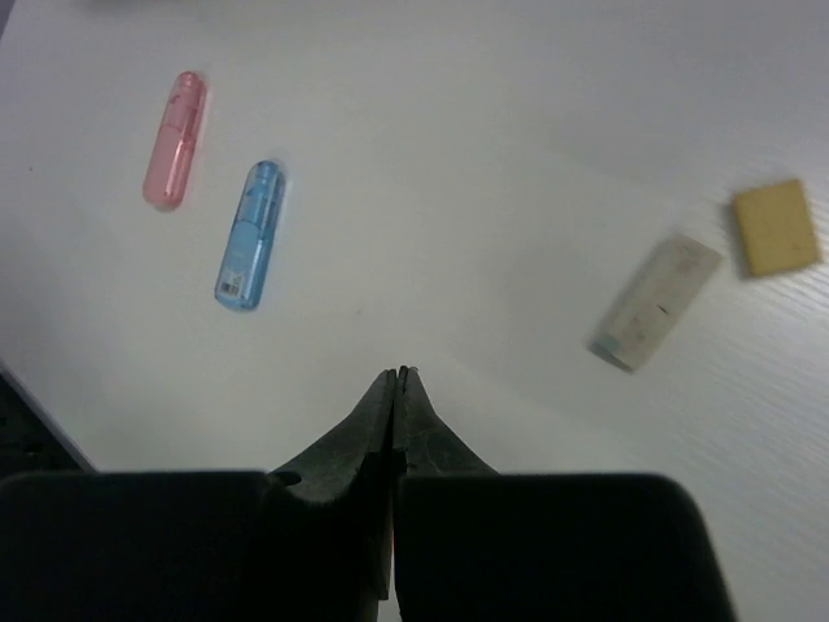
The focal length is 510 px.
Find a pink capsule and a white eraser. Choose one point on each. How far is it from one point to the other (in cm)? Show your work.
Pink capsule: pixel (175, 139), depth: about 31.5 cm
White eraser: pixel (654, 301), depth: about 19.9 cm
Difference across the image: about 26.4 cm
Depth difference = 31.5 - 19.9 = 11.6 cm
Straight-line distance = sqrt(difference across the image^2 + depth difference^2) = sqrt(26.4^2 + 11.6^2) = 28.8 cm
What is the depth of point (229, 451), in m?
0.293
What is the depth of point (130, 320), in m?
0.337
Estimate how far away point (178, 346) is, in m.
0.317
